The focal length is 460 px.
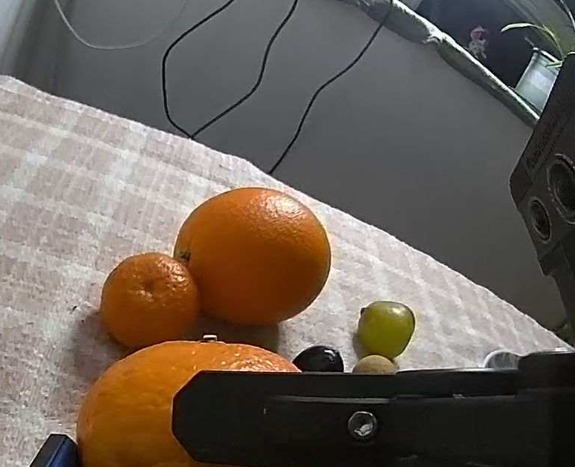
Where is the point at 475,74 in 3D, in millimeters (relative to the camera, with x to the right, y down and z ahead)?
(280, -241, 608)

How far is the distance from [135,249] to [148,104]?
0.406 metres

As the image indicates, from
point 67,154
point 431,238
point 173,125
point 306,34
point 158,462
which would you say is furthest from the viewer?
point 431,238

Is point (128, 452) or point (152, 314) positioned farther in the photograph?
point (152, 314)

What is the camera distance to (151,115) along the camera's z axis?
0.574 m

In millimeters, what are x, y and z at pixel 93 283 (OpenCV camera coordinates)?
(-84, 20, 186)

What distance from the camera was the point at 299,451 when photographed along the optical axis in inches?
2.80

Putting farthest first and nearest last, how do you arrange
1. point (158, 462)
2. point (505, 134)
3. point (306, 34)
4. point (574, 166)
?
point (505, 134), point (306, 34), point (574, 166), point (158, 462)

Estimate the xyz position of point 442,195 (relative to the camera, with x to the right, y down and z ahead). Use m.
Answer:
(0.254, -0.069, 0.721)

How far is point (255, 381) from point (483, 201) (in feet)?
2.447

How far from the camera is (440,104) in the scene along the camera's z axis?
62.9cm

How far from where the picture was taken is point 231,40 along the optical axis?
0.533m

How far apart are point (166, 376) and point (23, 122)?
23.1 centimetres

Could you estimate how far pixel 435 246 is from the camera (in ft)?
2.565

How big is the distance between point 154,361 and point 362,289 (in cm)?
21.7

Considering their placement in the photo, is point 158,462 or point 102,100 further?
point 102,100

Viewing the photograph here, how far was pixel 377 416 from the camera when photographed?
0.068 metres

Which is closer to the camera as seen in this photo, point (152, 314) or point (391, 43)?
point (152, 314)

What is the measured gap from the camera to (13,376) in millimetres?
131

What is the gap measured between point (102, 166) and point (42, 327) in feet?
0.423

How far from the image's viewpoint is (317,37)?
0.549 meters

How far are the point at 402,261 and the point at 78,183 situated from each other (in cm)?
26.3

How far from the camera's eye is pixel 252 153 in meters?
0.644
